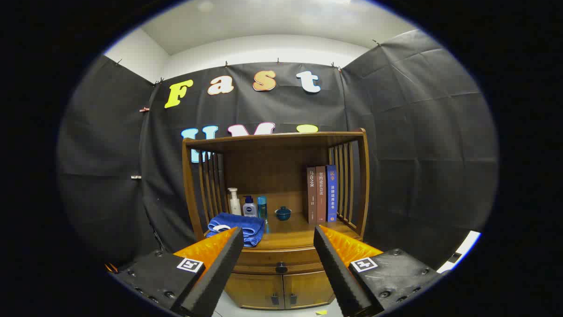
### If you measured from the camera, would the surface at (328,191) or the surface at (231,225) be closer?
surface at (231,225)

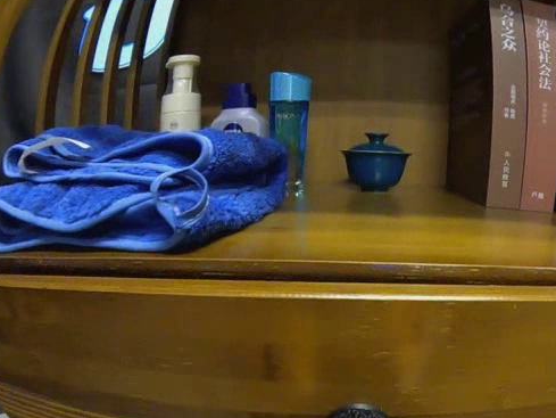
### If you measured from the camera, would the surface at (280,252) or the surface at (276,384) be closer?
surface at (276,384)

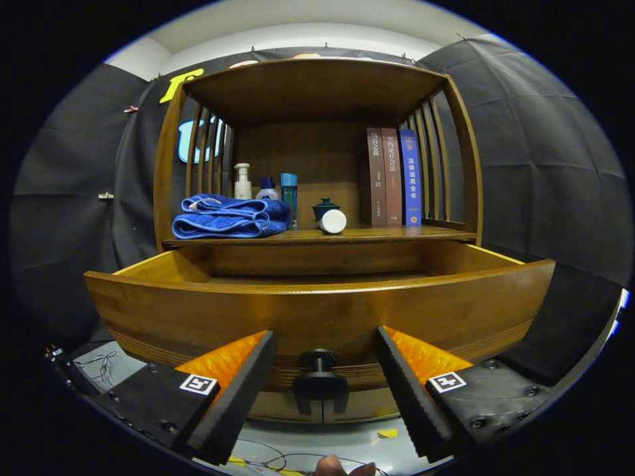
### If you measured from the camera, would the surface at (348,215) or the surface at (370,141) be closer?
surface at (370,141)

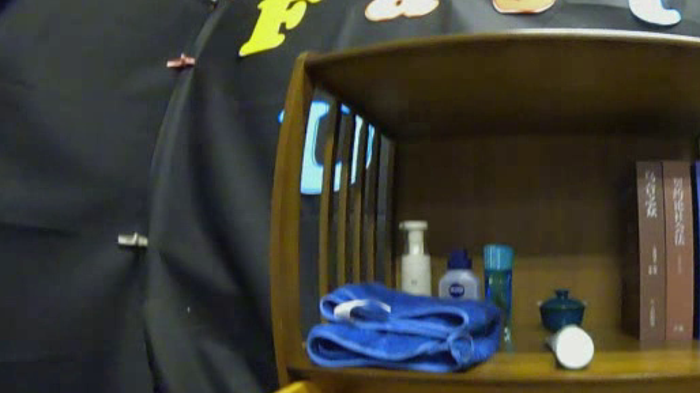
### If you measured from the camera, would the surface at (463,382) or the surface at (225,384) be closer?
surface at (463,382)

